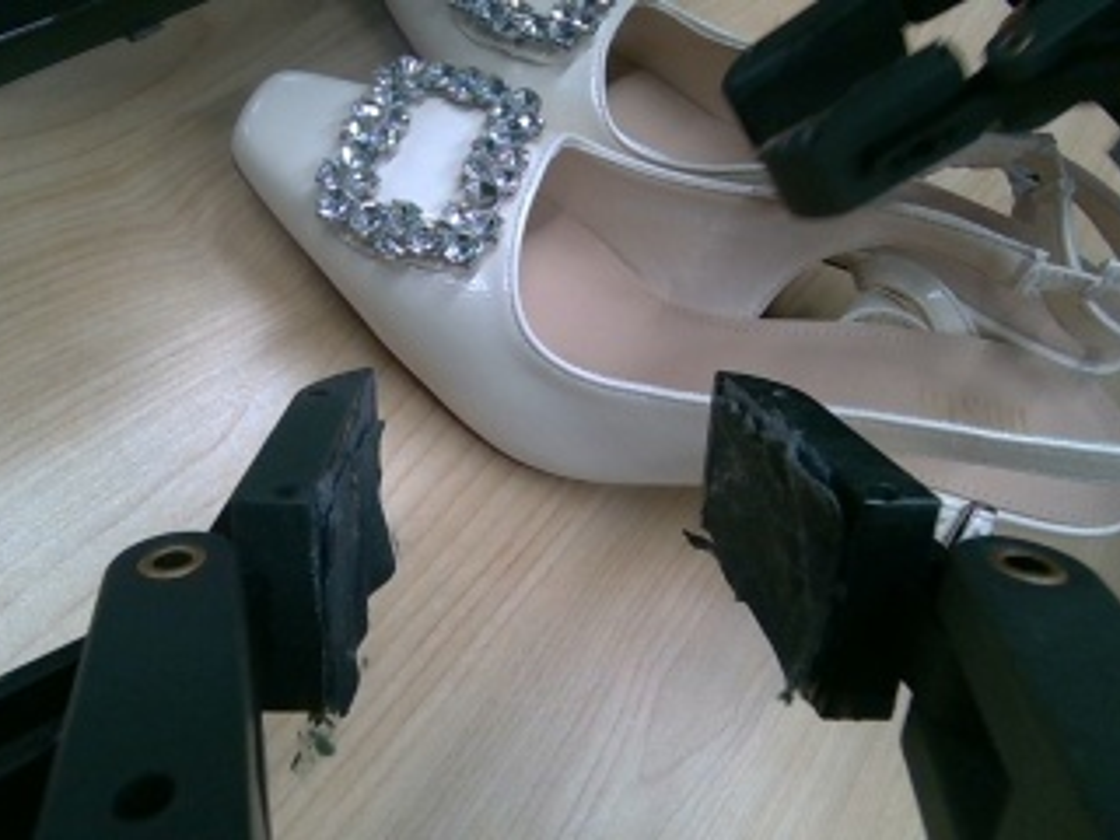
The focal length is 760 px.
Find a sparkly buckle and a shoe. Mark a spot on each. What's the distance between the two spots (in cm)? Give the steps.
Sparkly buckle: pixel (439, 239), depth ≈ 16.2 cm
Shoe: pixel (565, 299), depth ≈ 21.2 cm
Offset across the image ≈ 3.3 cm
Depth offset = 21.2 - 16.2 = 5.0 cm
Straight-line distance = √(offset across the image² + depth offset²) = √(3.3² + 5.0²) = 6.0 cm
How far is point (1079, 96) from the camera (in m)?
0.140
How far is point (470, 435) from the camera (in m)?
0.196
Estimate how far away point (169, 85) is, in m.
0.197
